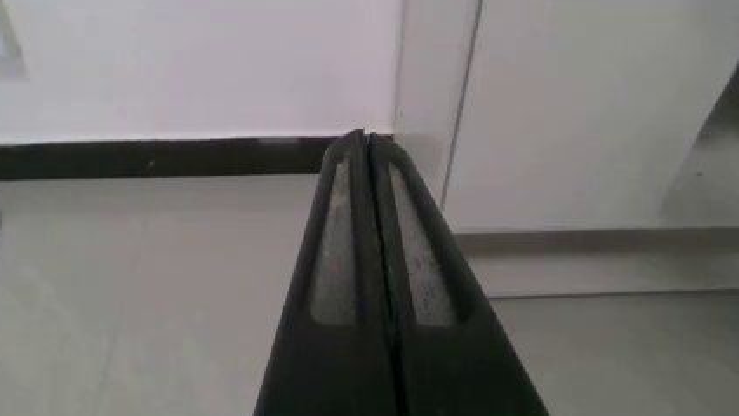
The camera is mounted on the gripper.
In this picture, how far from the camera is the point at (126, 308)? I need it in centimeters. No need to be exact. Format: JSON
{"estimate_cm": 74}

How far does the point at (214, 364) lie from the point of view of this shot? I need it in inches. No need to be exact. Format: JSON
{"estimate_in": 27}

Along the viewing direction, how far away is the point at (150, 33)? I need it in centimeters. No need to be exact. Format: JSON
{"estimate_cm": 75}

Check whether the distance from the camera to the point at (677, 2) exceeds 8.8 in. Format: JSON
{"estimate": true}

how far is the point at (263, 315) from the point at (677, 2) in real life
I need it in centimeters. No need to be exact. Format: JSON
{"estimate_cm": 58}

